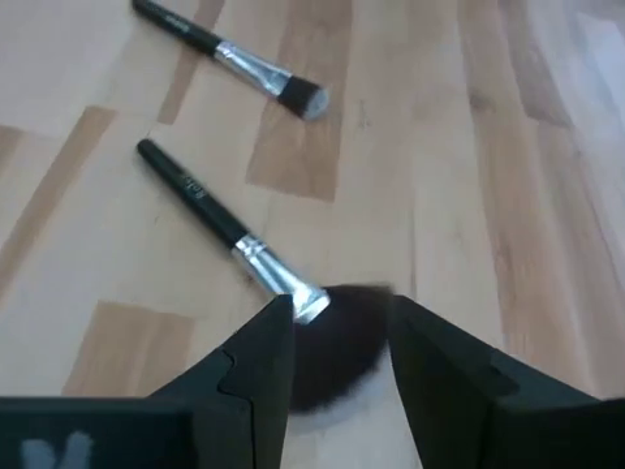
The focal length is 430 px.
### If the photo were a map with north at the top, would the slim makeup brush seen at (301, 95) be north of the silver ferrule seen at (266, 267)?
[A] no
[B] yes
[B]

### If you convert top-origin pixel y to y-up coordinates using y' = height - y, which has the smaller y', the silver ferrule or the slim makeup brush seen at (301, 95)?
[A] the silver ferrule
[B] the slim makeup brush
[A]

